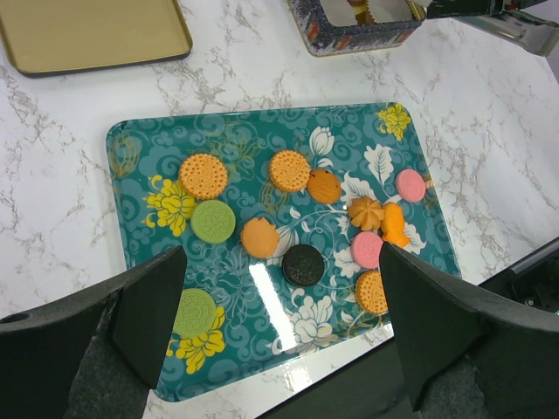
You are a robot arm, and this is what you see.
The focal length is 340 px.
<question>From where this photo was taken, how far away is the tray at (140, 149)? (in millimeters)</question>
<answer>Close to 341 millimeters.</answer>
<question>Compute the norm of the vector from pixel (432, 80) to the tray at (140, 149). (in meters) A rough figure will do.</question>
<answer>That's roughly 0.44 meters.</answer>
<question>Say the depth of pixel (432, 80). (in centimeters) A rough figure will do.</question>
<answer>About 52 centimeters from the camera.</answer>
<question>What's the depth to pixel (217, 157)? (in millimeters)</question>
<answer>Looks like 367 millimeters.</answer>
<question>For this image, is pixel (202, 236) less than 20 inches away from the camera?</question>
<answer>Yes</answer>
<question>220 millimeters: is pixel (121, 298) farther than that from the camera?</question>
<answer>No</answer>
